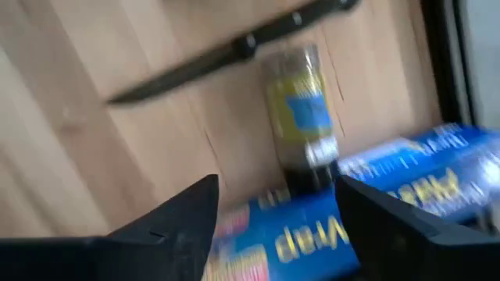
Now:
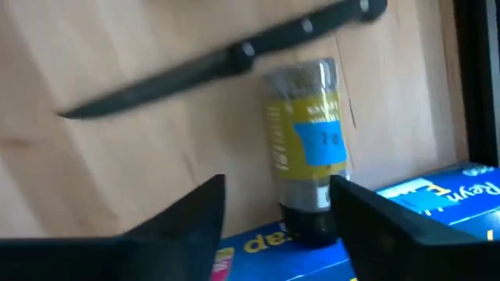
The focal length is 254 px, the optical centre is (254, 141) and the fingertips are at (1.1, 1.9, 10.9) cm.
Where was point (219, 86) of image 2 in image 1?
[229, 72]
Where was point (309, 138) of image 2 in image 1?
[298, 110]
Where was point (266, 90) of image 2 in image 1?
[264, 73]
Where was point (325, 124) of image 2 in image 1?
[310, 98]
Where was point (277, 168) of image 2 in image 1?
[277, 137]
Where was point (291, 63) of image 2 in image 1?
[284, 50]
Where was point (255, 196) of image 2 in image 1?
[262, 161]
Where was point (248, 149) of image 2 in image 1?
[254, 123]
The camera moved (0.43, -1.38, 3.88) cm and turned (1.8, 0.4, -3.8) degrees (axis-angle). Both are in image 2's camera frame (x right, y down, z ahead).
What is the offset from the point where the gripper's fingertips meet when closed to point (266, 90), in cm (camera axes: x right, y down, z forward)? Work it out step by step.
Match in image 1: (264, 73)
Lens distortion: small
Corrected for the turn = (264, 73) rotated by (-1.8, -0.4, 3.8) degrees = (266, 82)
Disparity in y = 82 - 90 = -8 px, too small to triangulate
Estimated depth ≈ 17.0 cm
Right of the camera = (x - centre x) * depth / focal length = (266 - 254) * 17.0 / 254 = 0.8 cm
Down from the camera = (y - centre y) * depth / focal length = (90 - 141) * 17.0 / 254 = -3.4 cm
Offset = (right, down, depth) - fingertips = (0.8, -3.4, 17.0) - (1.1, 1.9, 10.9) = (-0.3, -5.3, 6.1) cm
Between the fingers? no
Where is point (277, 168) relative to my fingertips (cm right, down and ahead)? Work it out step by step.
Match in image 1: (277, 137)
Lens distortion: small
Corrected for the turn = (277, 137) rotated by (-1.8, -0.4, 3.8) degrees = (275, 146)
Disparity in y = 146 - 168 = -22 px
Pixels from centre = 146 - 141 = 5 px
Depth = (focal length * move down - pixels from centre * move ahead) / disparity = (254 * (-1.38) - 5 * 3.88) / (-22) = (-350.52 - 19.4) / (-22) = -369.92 / (-22) = 16.8 cm
Right of the camera = (x - centre x) * depth / focal length = (277 - 254) * 16.8 / 254 = 1.5 cm
Down from the camera = (y - centre y) * depth / focal length = (168 - 141) * 16.8 / 254 = 1.8 cm
Offset = (right, down, depth) - fingertips = (1.5, 1.8, 16.8) - (1.1, 1.9, 10.9) = (0.4, -0.1, 5.9) cm
Between the fingers? no
